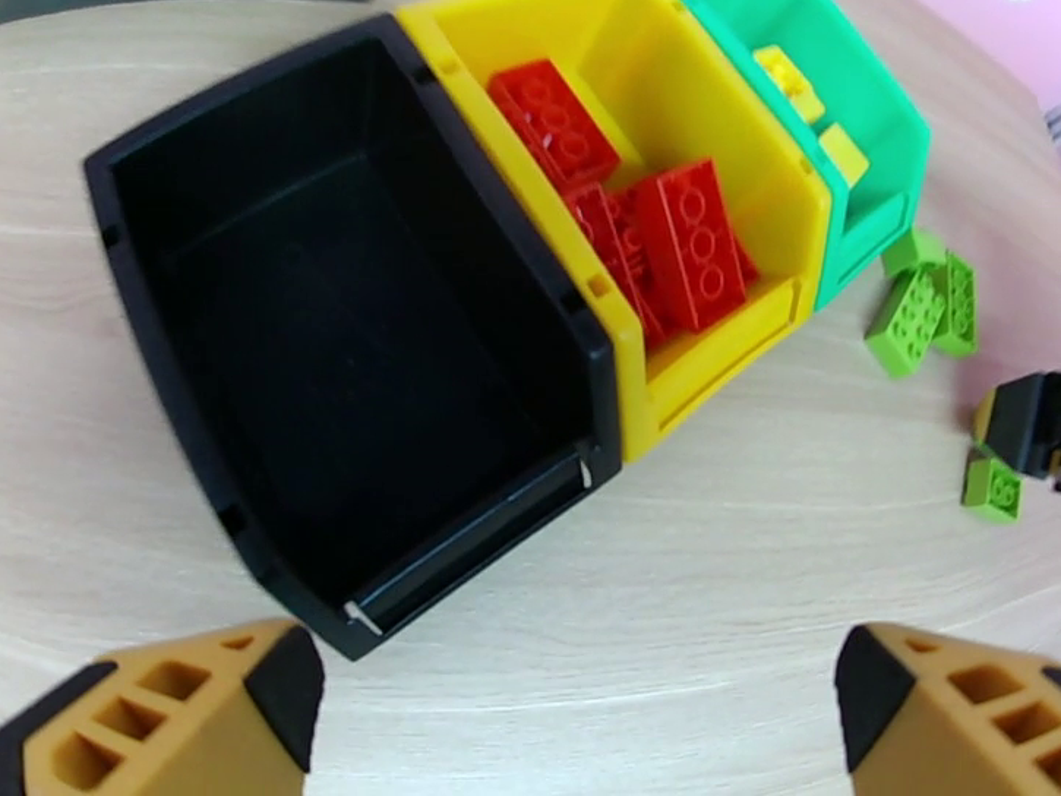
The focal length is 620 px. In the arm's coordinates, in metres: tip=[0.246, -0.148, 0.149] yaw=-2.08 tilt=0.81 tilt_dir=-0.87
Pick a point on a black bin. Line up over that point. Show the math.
Black bin: at (349, 347)
Going straight down, the gripper lands at: (463, 592)
Offset right in the picture ≈ -0.042 m
Offset up in the picture ≈ 0.088 m
Picture right, in the arm's axes = (cos(yaw), sin(yaw)) = (cos(-2.08), sin(-2.08)) = (-0.487, -0.873)
Picture up, in the arm's axes = (-sin(yaw), cos(yaw)) = (0.873, -0.487)
Move = offset right × picture right + offset up × picture up = -0.042 × (-0.487, -0.873) + 0.088 × (0.873, -0.487) = (0.097, -0.006) m
Target = tip + move = (0.246, -0.148) + (0.097, -0.006) = (0.343, -0.154) m
Length of the move = √(0.097² + (-0.006)²) = 0.097 m
Lined up before moving (within 0.02 m)? 0.097 ≥ 0.02, so no
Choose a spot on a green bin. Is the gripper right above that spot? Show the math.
Green bin: at (848, 95)
Going straight down, the gripper lands at: (463, 592)
Offset right in the picture ≈ 0.198 m
Offset up in the picture ≈ 0.248 m
Picture right, in the arm's axes = (cos(yaw), sin(yaw)) = (cos(-2.08), sin(-2.08)) = (-0.487, -0.873)
Picture up, in the arm's axes = (-sin(yaw), cos(yaw)) = (0.873, -0.487)
Move = offset right × picture right + offset up × picture up = 0.198 × (-0.487, -0.873) + 0.248 × (0.873, -0.487) = (0.120, -0.294) m
Target = tip + move = (0.246, -0.148) + (0.120, -0.294) = (0.366, -0.442) m
Length of the move = √(0.120² + (-0.294)²) = 0.318 m
Lined up (within 0.02 m)? 0.318 ≥ 0.02, so no
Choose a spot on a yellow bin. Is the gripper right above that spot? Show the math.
Yellow bin: at (688, 95)
Going straight down, the gripper lands at: (463, 592)
Offset right in the picture ≈ 0.084 m
Offset up in the picture ≈ 0.200 m
Picture right, in the arm's axes = (cos(yaw), sin(yaw)) = (cos(-2.08), sin(-2.08)) = (-0.487, -0.873)
Picture up, in the arm's axes = (-sin(yaw), cos(yaw)) = (0.873, -0.487)
Move = offset right × picture right + offset up × picture up = 0.084 × (-0.487, -0.873) + 0.200 × (0.873, -0.487) = (0.134, -0.171) m
Target = tip + move = (0.246, -0.148) + (0.134, -0.171) = (0.380, -0.319) m
Length of the move = √(0.134² + (-0.171)²) = 0.217 m
Lined up (within 0.02 m)? 0.217 ≥ 0.02, so no
